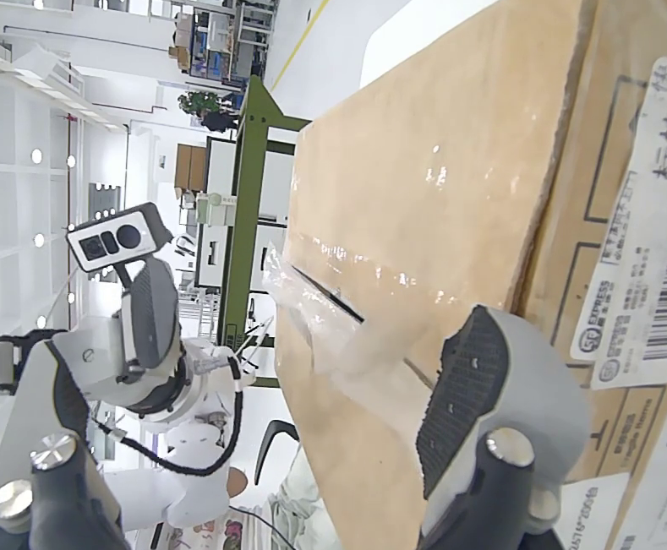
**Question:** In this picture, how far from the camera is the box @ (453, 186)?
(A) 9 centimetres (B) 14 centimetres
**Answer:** B

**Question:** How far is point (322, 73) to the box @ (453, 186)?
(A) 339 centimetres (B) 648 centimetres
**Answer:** A

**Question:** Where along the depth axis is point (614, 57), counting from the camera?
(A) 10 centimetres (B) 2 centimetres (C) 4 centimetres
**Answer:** A

